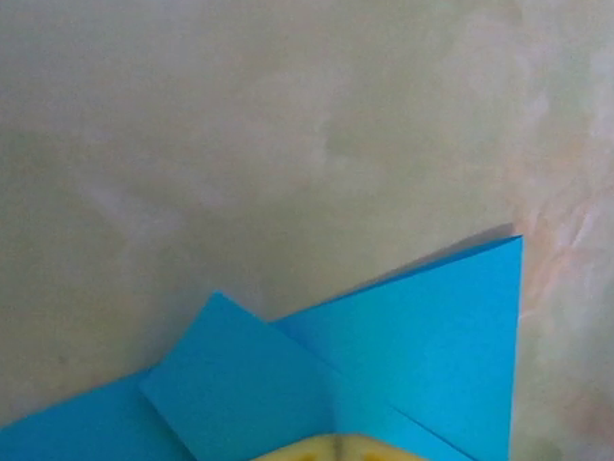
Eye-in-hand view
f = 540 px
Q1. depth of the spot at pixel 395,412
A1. It's about 9.8 cm away.

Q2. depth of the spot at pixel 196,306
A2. It's about 7.2 cm away.

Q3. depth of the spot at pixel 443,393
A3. It's about 10.6 cm away.

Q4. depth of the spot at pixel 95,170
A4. It's about 6.2 cm away.

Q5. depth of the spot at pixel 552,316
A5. It's about 13.0 cm away.

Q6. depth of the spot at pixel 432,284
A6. It's about 9.8 cm away.

